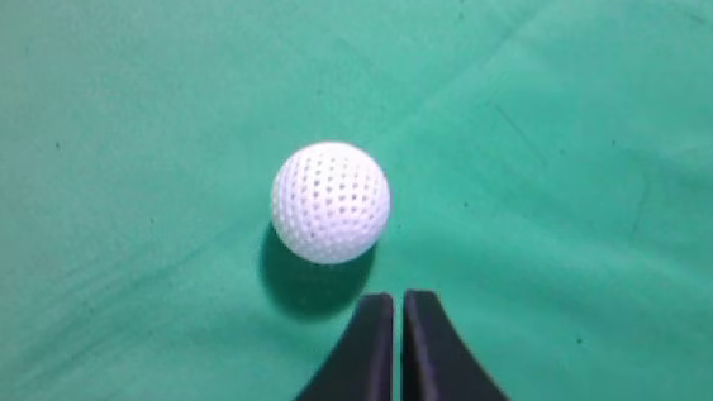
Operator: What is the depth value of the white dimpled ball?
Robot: about 192 millimeters
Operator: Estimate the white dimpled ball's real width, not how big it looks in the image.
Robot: about 38 millimeters
